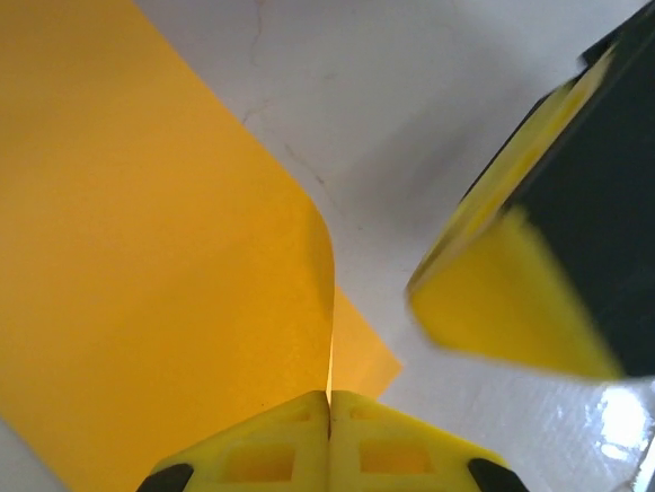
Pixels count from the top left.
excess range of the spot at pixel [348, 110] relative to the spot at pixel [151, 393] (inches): 2.0
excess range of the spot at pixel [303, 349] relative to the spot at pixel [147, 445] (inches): 1.0
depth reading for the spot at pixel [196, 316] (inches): 5.5
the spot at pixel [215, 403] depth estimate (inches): 5.3
